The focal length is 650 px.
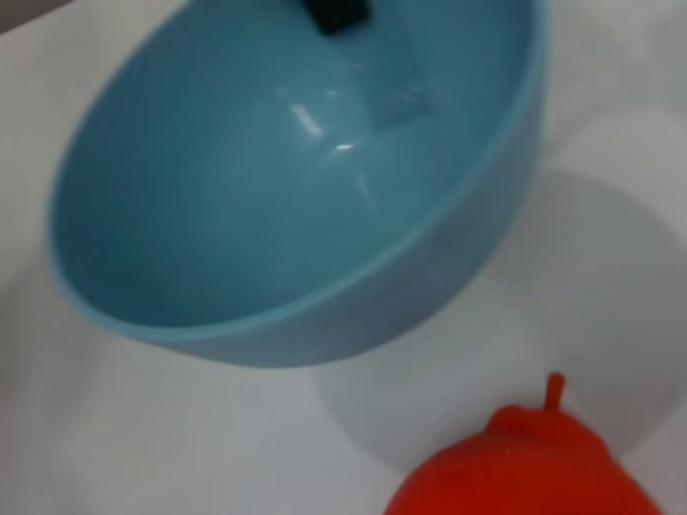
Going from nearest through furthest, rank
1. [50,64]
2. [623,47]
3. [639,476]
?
[639,476] → [623,47] → [50,64]

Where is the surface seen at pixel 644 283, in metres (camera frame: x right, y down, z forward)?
(0.109, 0.009, 0.243)

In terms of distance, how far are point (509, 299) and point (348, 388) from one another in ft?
0.235

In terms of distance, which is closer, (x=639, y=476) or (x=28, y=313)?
(x=639, y=476)

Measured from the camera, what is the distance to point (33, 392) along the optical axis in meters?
0.296

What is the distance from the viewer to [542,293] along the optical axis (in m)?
0.252

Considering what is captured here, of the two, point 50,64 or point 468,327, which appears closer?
point 468,327

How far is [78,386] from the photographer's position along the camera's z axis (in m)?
0.290

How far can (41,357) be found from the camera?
1.005 ft

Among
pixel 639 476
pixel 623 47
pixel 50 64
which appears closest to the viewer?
pixel 639 476

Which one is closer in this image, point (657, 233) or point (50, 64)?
point (657, 233)

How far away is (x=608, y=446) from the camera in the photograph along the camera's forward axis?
0.695 ft

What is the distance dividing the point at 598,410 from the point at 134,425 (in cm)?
18.0

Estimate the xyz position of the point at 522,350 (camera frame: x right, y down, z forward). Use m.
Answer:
(0.063, 0.034, 0.241)

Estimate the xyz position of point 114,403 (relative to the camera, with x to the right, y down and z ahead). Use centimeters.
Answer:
(-10.1, 6.2, 27.9)

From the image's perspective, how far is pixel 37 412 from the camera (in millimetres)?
288

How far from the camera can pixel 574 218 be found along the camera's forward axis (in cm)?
26.9

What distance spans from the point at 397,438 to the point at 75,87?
0.340 metres

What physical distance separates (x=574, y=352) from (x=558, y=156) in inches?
3.85

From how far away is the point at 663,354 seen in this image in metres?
0.226

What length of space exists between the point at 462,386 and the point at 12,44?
455 millimetres

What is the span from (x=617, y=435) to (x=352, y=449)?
90mm

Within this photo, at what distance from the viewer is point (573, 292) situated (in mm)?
249
